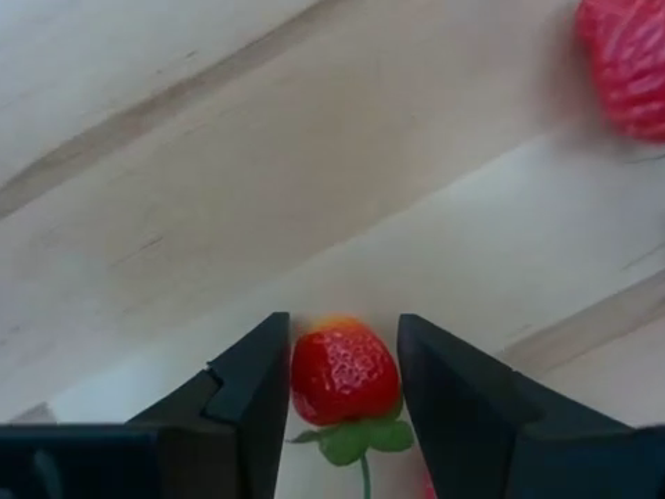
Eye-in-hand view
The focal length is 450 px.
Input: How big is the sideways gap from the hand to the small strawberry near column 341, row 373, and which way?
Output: 2 millimetres to the left
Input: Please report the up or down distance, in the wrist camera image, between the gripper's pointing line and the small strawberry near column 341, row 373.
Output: 4 millimetres down
